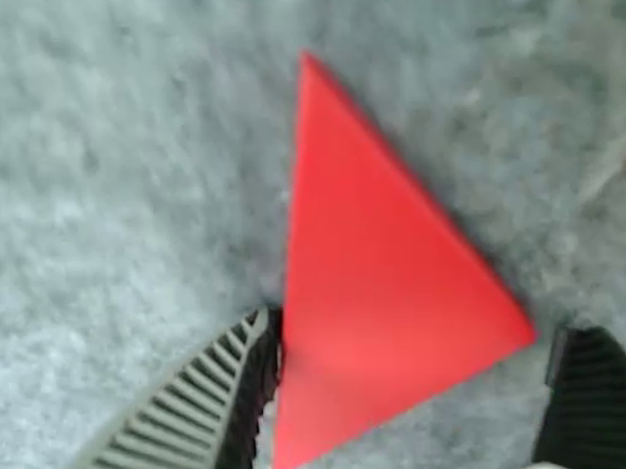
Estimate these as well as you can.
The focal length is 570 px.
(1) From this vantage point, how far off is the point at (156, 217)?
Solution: 10.7 centimetres.
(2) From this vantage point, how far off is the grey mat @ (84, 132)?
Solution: 9.7 centimetres.
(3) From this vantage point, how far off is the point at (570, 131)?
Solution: 9.2 centimetres.
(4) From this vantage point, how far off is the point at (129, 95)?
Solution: 9.2 centimetres.
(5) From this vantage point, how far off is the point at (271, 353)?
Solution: 11.4 centimetres.
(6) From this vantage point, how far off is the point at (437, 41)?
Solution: 8.4 centimetres.
